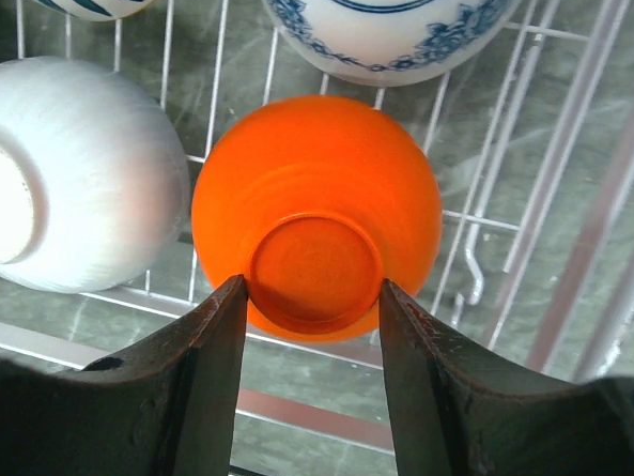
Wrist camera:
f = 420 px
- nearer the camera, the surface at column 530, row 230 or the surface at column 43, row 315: The surface at column 530, row 230
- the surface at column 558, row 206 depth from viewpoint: 9.1 inches
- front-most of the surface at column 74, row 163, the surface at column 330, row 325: The surface at column 330, row 325
